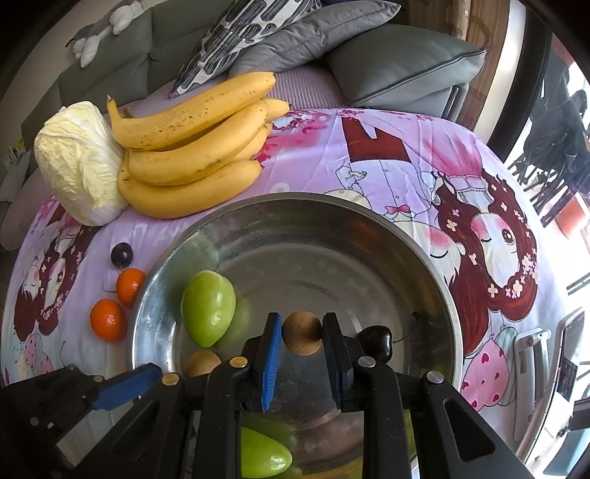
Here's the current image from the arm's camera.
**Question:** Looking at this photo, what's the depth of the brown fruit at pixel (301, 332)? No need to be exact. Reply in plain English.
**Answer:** I'd estimate 12cm.

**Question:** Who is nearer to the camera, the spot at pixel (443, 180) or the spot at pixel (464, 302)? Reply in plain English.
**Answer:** Should be the spot at pixel (464, 302).

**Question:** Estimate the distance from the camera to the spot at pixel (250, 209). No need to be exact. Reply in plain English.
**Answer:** Roughly 17cm.

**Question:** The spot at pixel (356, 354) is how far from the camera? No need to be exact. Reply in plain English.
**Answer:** The camera is 9cm from the spot at pixel (356, 354).

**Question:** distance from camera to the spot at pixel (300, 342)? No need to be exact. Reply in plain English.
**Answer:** Approximately 12cm.

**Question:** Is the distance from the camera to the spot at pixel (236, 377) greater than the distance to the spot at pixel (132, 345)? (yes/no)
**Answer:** no

